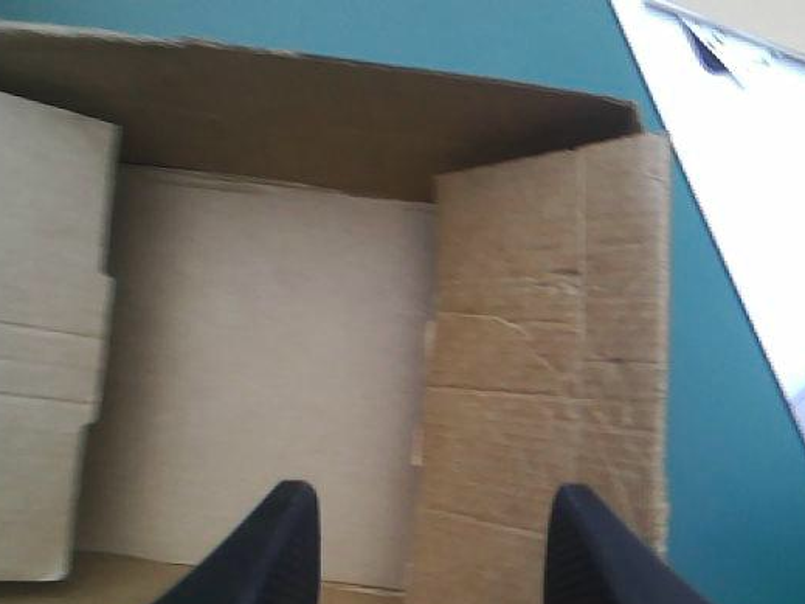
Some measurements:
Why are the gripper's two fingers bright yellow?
They aren't yellow; they're black.
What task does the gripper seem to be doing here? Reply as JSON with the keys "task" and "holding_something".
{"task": "reaching over an open box, perhaps to handle its flaps or place something inside", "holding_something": false}
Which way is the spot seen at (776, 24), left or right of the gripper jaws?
To grasp the spot seen at (776, 24), the jaws have to slide right.
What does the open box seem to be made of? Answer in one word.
Cardboard
